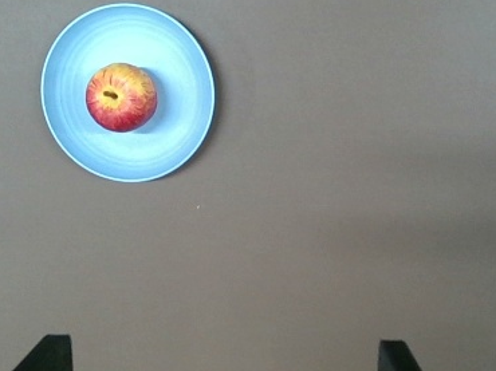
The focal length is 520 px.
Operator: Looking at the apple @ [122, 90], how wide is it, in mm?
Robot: Around 72 mm, I'd say.
